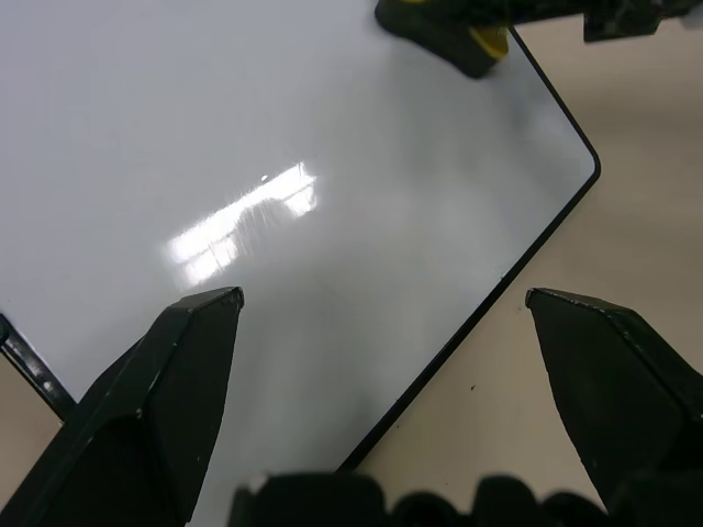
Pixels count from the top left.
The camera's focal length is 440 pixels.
- depth from camera for the spot at pixel (527, 228)
Round it.
- 22 centimeters.
- Figure out whether the spot at pixel (528, 114) or the spot at pixel (454, 52) is nearer the camera.
- The spot at pixel (454, 52).
- Give me the depth of the spot at pixel (477, 256). Round it.
- 19 centimeters.
- Checking: how far is the spot at pixel (465, 259) from my camera right now? Round it.
- 19 centimeters.
- Now determine: the spot at pixel (334, 439) or the spot at pixel (221, 411), which is farther from the camera?
- The spot at pixel (334, 439).
- How far is the spot at pixel (528, 114) to the spot at pixel (334, 439)? Round it.
- 20 centimeters.
